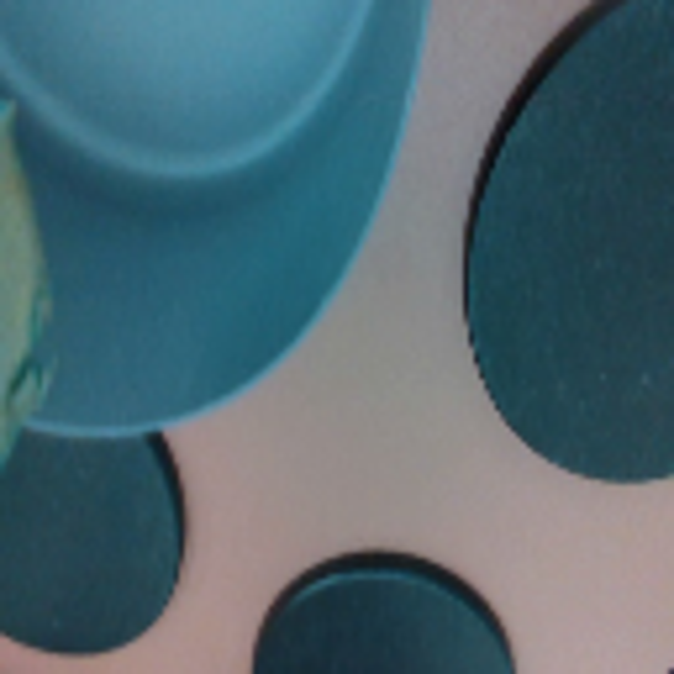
**At what distance from the camera does point (355, 555) appear?
A. 73.8 cm B. 34.9 cm C. 7.8 cm D. 16.5 cm**
D. 16.5 cm

**Let me know the depth of point (392, 560).
A. 3.5 cm B. 16.5 cm C. 7.6 cm**
B. 16.5 cm

**I need the actual distance from point (392, 560) to point (355, 555), not the on-screen one.**
1.0 cm

